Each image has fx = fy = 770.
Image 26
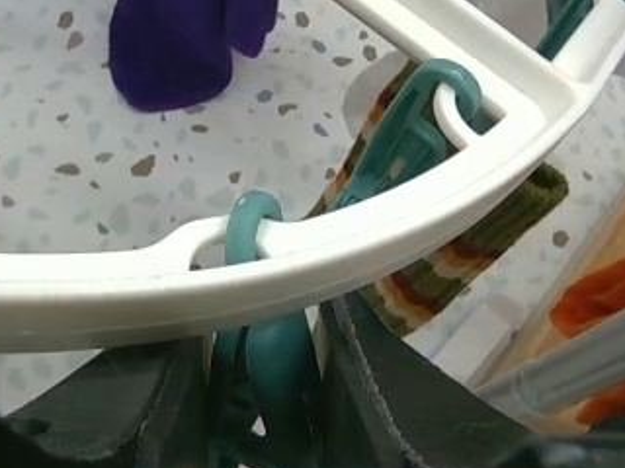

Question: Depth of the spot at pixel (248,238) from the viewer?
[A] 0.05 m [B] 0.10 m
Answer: [B] 0.10 m

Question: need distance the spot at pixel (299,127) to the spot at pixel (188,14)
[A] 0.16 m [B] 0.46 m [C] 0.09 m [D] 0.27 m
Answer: [A] 0.16 m

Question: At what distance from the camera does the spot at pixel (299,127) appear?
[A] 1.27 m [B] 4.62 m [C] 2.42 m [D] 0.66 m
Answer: [D] 0.66 m

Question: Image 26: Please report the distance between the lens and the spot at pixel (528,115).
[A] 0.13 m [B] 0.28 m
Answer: [A] 0.13 m

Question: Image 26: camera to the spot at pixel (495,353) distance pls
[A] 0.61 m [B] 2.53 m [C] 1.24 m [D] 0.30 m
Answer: [A] 0.61 m

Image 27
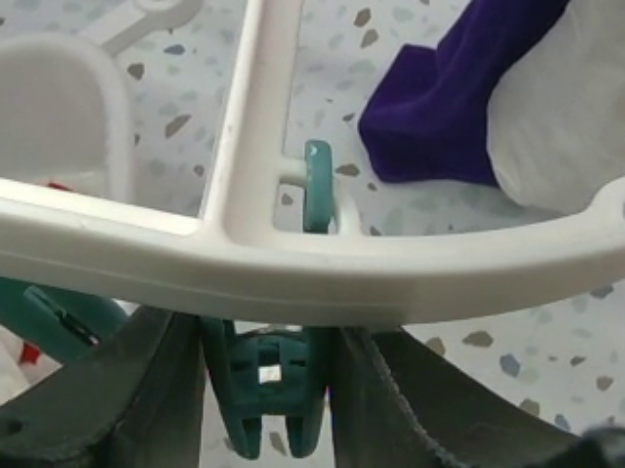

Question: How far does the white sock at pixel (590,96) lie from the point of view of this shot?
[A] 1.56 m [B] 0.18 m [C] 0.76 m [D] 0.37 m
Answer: [D] 0.37 m

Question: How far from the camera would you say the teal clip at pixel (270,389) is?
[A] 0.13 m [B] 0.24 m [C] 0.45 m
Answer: [A] 0.13 m

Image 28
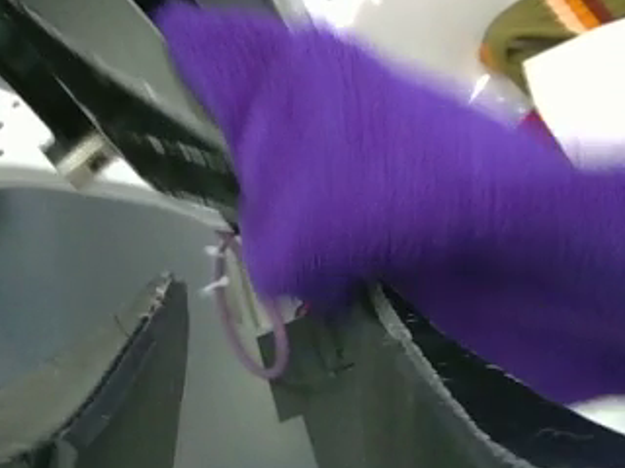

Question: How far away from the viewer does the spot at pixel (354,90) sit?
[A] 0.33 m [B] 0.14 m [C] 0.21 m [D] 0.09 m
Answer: [B] 0.14 m

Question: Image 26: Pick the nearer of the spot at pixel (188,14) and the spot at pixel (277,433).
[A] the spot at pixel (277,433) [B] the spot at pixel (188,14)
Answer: [A] the spot at pixel (277,433)

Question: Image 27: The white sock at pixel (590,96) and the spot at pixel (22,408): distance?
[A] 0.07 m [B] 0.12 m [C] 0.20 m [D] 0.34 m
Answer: [D] 0.34 m

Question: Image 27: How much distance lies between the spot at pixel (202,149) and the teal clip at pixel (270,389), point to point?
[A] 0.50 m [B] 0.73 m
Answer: [A] 0.50 m

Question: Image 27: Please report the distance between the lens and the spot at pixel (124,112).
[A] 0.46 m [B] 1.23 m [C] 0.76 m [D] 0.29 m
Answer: [A] 0.46 m

